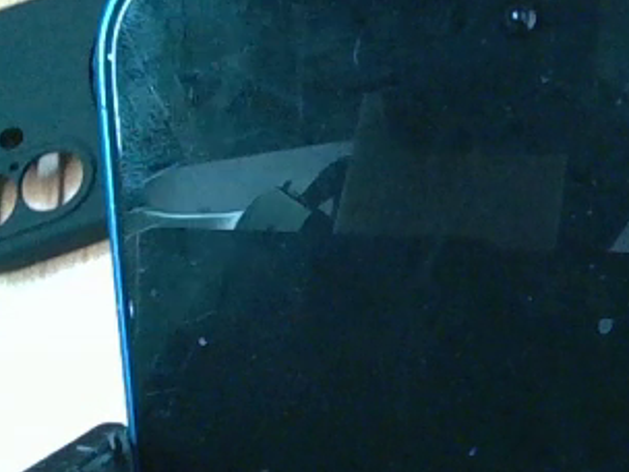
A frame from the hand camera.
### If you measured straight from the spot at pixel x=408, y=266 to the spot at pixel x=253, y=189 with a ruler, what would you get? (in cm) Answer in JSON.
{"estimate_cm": 1.8}

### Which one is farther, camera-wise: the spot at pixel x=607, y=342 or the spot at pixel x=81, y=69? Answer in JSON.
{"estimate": "spot at pixel x=81, y=69"}

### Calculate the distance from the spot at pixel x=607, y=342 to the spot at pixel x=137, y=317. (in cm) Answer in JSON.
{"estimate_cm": 5.1}

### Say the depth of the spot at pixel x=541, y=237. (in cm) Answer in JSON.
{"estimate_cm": 8.3}

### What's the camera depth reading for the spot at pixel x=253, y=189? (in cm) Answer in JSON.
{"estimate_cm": 8.7}

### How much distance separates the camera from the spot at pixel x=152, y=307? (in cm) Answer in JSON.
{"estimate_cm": 9.1}

